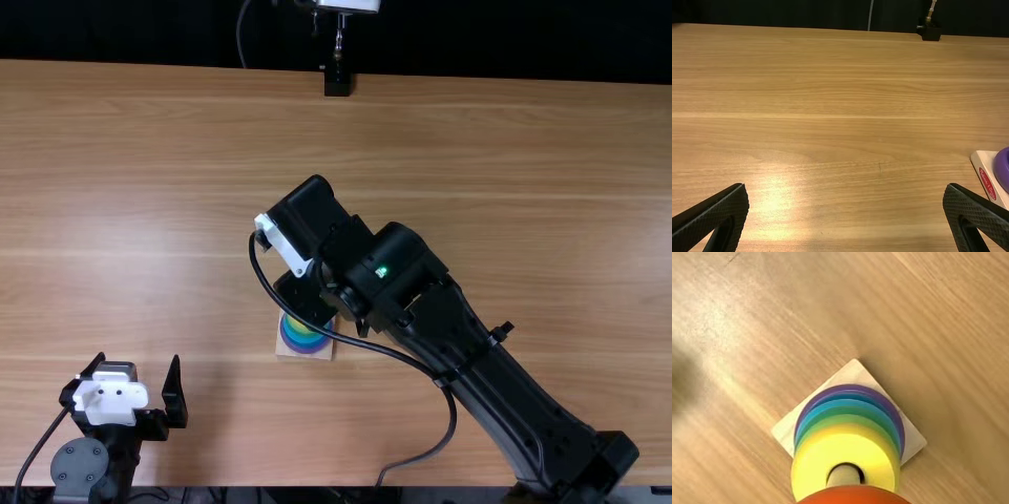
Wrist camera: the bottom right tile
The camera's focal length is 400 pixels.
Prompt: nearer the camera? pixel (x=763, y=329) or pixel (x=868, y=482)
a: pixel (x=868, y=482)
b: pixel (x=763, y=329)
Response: a

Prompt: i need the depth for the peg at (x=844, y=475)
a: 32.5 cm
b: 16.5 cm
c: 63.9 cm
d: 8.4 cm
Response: b

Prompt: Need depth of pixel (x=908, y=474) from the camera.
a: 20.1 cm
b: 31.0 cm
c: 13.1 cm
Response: b

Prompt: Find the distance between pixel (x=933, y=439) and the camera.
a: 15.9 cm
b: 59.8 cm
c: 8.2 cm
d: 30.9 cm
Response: d

